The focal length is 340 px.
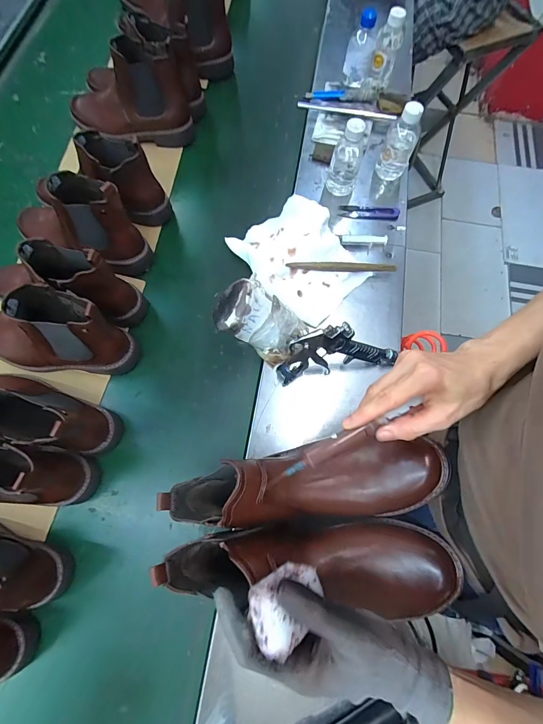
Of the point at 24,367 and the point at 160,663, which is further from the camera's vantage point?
the point at 24,367

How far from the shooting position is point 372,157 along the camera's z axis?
73.4 centimetres

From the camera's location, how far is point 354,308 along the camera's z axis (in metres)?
0.606

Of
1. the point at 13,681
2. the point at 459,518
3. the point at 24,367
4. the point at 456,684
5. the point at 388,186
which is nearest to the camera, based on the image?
the point at 456,684

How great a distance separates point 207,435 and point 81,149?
514mm

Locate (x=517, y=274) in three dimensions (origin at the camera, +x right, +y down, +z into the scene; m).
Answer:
(1.174, -0.417, 1.615)

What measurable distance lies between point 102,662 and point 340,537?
1.280 ft

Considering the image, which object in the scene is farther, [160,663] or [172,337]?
[172,337]

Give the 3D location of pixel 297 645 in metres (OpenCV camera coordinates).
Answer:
(0.018, 0.197, 0.235)

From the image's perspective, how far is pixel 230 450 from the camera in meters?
0.561

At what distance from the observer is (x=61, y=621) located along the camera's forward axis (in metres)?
0.478

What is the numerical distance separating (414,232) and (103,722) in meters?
1.893

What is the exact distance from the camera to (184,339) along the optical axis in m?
0.611

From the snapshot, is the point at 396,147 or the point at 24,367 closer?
the point at 24,367

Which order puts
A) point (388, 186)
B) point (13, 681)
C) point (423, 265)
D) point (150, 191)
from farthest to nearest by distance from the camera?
point (423, 265) → point (388, 186) → point (150, 191) → point (13, 681)

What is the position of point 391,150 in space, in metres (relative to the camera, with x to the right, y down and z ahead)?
(0.229, -0.404, 0.645)

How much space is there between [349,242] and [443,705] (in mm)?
623

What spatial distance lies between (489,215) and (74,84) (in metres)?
1.842

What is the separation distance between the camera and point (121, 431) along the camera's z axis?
0.566 meters

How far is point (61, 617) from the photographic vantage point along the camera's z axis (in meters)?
0.479

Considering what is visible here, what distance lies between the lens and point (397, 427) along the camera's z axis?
29.8 centimetres

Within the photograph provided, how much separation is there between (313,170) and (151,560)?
30.33 inches

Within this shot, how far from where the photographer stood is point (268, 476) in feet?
1.079
